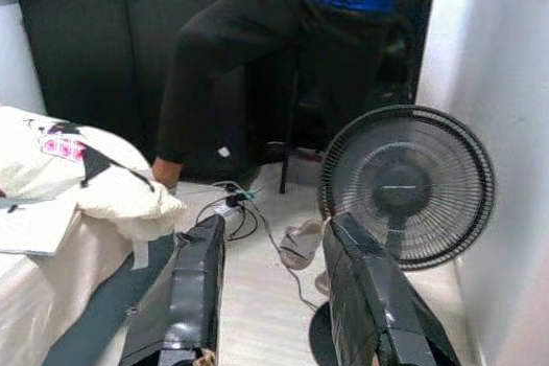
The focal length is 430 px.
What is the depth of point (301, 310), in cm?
119.6
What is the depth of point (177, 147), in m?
1.094
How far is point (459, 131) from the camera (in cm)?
81.0
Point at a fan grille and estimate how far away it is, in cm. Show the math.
Pixel: (423, 139)
Edges: (339, 135), (482, 228)
Size in pixels = sqrt((482 - 339)^2 + (228 - 135)^2) = 171 px
True size ≈ 32.1 cm
Depth = focal length * true size / size in pixels = 430 * 32.1 / 171 = 80.7 cm
